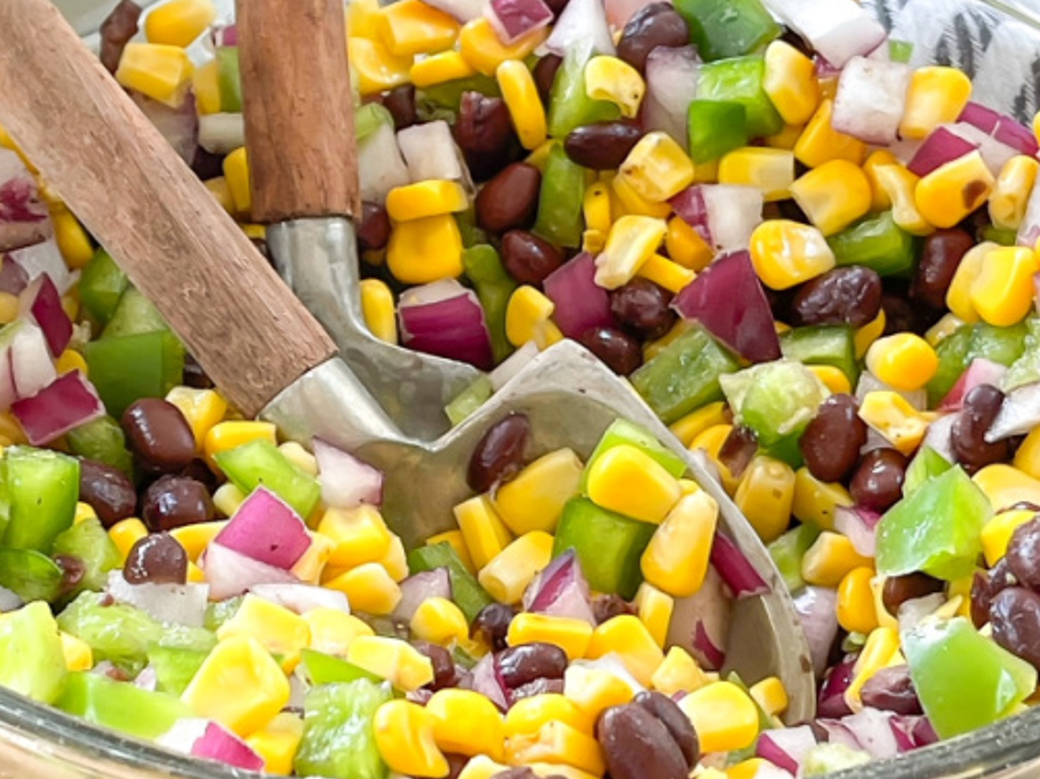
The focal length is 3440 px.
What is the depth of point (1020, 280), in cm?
41.0
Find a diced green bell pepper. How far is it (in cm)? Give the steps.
Pixel: (964, 674)
Edges: (914, 626), (1012, 713)
Size in the image = sqrt((1012 - 914)^2 + (713 - 626)^2) = 131 px
Real size: about 1.4 cm
Depth = focal length * real size / size in the image = 3440 * 1.4 / 131 = 36.8 cm
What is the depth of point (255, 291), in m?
0.401
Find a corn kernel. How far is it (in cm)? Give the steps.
Pixel: (682, 545)
Edges: (663, 591), (703, 492)
Size in the image = sqrt((703 - 663)^2 + (591 - 492)^2) = 107 px
Real size: about 1.2 cm
Depth = focal length * real size / size in the image = 3440 * 1.2 / 107 = 38.6 cm
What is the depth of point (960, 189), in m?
0.419
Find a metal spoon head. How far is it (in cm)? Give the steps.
Pixel: (556, 423)
Edges: (315, 369), (792, 606)
Size in the image = sqrt((792 - 315)^2 + (606 - 369)^2) = 533 px
Real size: about 6.2 cm
Depth = focal length * real size / size in the image = 3440 * 6.2 / 533 = 40.0 cm
